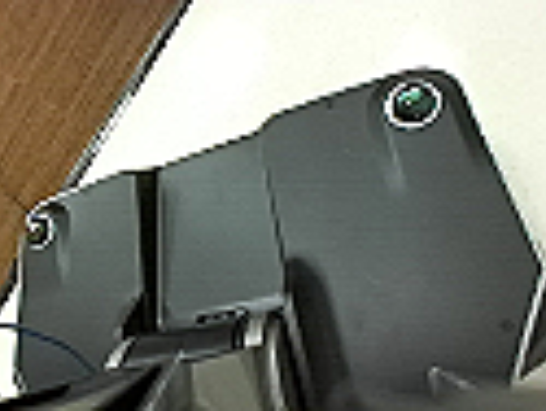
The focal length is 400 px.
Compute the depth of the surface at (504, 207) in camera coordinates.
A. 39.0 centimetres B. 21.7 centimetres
A.
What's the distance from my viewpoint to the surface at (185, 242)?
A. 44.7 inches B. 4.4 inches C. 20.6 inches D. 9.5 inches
C.
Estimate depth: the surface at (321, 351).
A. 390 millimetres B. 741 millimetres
A.
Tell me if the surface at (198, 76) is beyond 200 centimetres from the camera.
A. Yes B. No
B.
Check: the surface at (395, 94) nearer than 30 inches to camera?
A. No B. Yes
B.
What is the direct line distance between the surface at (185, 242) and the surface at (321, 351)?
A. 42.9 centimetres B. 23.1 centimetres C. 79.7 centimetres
B.
